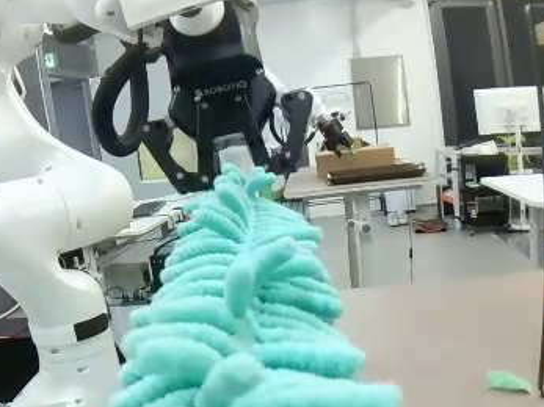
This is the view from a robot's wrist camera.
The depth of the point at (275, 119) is 43 cm.
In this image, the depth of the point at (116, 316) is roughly 226 cm.
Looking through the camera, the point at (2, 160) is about 69 cm away.
